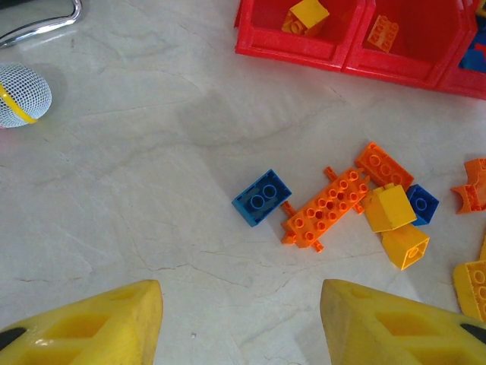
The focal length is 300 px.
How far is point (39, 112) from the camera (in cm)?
25.5
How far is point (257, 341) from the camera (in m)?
0.268
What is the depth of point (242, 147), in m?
0.313
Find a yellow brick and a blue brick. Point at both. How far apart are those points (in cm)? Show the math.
Yellow brick: at (389, 211), depth ≈ 29.4 cm
Blue brick: at (263, 197), depth ≈ 28.4 cm
Gap in the image plane ≈ 12.6 cm
Depth gap = 29.4 - 28.4 = 1.0 cm
Total distance = √(gap in the image plane² + depth gap²) = √(12.6² + 1.0²) = 12.6 cm
